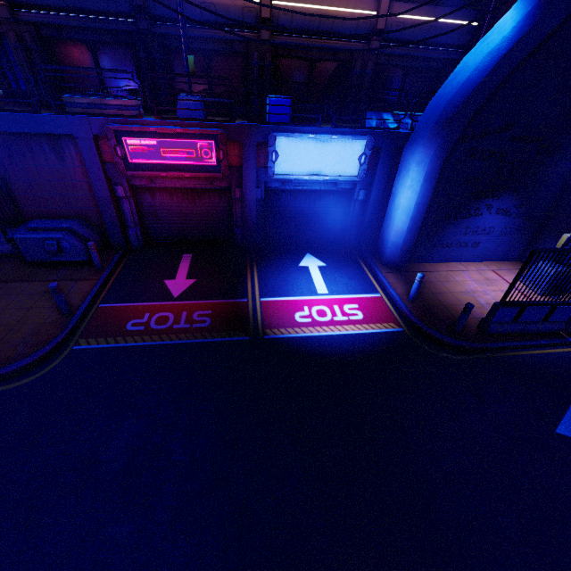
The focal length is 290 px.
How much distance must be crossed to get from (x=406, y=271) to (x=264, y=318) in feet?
20.4

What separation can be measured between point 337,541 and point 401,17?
60.2 feet

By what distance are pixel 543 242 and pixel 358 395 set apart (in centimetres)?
1092

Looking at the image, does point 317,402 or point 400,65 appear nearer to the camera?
point 317,402

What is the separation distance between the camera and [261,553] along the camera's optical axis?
4.55 meters

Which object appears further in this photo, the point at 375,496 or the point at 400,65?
the point at 400,65

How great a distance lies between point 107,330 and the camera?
8.23m

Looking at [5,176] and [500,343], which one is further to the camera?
[5,176]

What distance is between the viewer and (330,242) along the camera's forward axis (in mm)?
13609

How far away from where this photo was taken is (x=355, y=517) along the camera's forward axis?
5.00m

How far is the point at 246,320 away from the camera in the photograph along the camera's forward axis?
889 centimetres

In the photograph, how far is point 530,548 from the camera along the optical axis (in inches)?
189

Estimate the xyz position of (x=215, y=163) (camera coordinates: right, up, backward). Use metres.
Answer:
(-2.49, 4.33, -10.14)

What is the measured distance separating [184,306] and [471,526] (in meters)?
8.57

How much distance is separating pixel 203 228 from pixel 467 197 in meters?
10.5

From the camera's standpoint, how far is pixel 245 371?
24.1ft

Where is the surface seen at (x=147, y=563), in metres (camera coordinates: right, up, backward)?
(-2.12, -4.27, -4.39)

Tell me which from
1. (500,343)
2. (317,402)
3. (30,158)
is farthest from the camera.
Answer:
(30,158)

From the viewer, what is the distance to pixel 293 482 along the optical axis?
5.38 metres

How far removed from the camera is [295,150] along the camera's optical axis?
10141 mm

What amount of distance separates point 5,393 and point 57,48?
48.6ft

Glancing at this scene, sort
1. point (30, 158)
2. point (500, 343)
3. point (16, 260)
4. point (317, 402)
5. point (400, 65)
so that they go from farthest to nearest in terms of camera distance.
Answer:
1. point (400, 65)
2. point (16, 260)
3. point (30, 158)
4. point (500, 343)
5. point (317, 402)

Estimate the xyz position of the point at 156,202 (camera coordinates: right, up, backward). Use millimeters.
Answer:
(-5246, 3394, -11617)
